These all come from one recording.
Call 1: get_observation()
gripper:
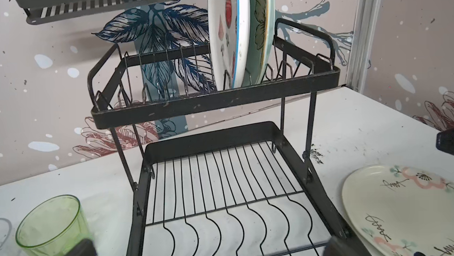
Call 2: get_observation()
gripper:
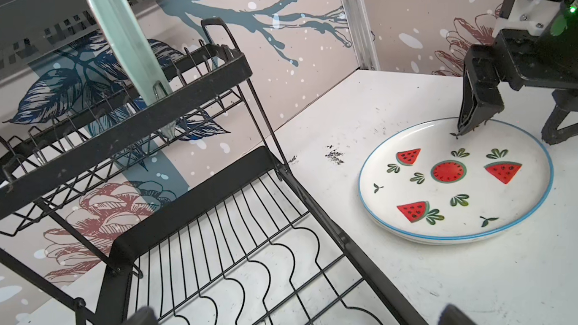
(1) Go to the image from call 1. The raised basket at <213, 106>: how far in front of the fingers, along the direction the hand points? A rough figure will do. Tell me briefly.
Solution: 0.16 m or so.
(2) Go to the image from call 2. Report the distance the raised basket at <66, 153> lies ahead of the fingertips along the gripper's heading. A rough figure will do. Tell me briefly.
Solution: Looks like 0.12 m.
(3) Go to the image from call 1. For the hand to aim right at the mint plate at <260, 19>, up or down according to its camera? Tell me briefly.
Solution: Up from the camera's view.
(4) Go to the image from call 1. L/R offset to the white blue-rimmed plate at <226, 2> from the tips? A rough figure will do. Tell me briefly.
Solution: Roughly 0.03 m to the right.
